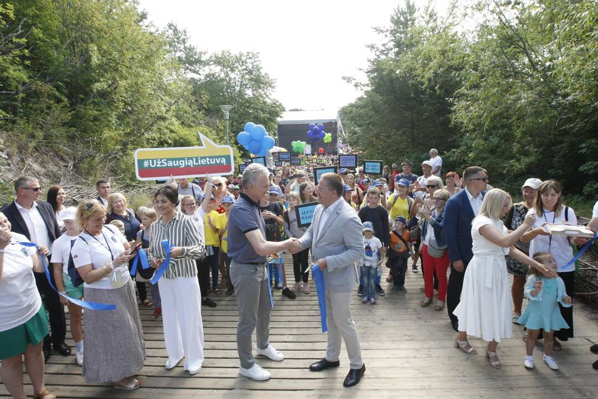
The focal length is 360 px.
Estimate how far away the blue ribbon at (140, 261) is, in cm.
325.8
